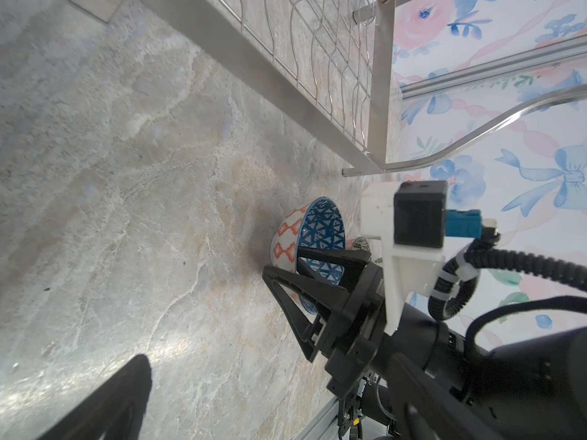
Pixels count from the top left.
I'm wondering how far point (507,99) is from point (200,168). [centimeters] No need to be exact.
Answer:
Measured in 3D, the distance from point (200,168) to point (507,99) is 88 centimeters.
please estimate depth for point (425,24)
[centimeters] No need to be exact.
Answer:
The range from the camera to point (425,24) is 62 centimeters.
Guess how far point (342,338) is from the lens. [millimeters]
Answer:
Point (342,338) lies at roughly 182 millimeters from the camera.
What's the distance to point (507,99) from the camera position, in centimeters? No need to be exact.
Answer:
Seen from the camera, point (507,99) lies at a depth of 73 centimeters.
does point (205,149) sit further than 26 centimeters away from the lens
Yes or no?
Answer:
No
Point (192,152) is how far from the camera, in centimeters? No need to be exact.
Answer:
Measured from the camera, point (192,152) is 19 centimeters away.
